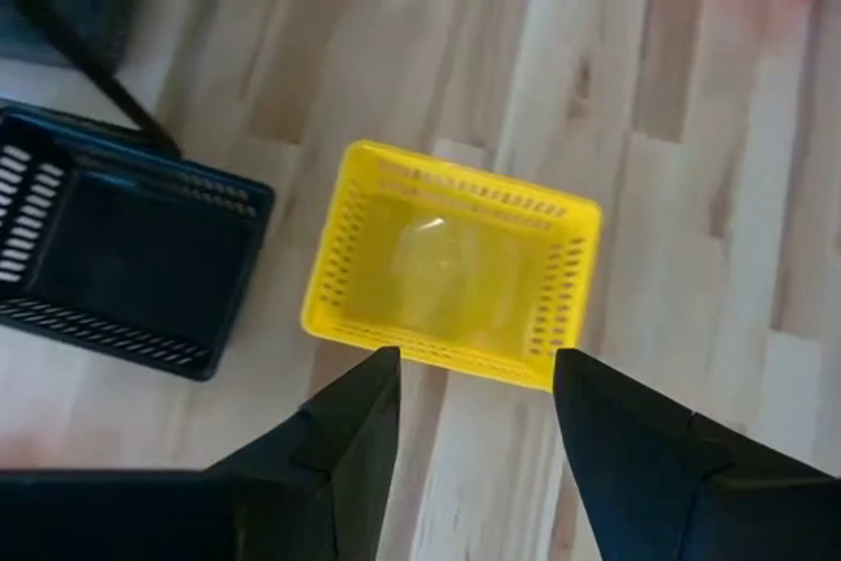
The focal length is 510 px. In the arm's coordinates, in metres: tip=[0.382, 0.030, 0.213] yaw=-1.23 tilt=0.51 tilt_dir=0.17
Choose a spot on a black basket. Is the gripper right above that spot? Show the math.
Black basket: at (95, 246)
Going straight down, the gripper lands at: (425, 367)
Offset right in the image ≈ -0.211 m
Offset up in the image ≈ 0.075 m
Image right, in the arm's axes = (cos(yaw), sin(yaw)) = (cos(-1.23), sin(-1.23)) = (0.334, -0.942)
Image up, in the arm's axes = (-sin(yaw), cos(yaw)) = (0.942, 0.334)
Move = offset right × image right + offset up × image up = -0.211 × (0.334, -0.942) + 0.075 × (0.942, 0.334) = (0.000, 0.224) m
Goal = tip + move = (0.382, 0.030) + (0.000, 0.224) = (0.382, 0.254) m
Length of the move = √(0.000² + 0.224²) = 0.224 m
Lined up (within 0.02 m)? 0.224 ≥ 0.02, so no
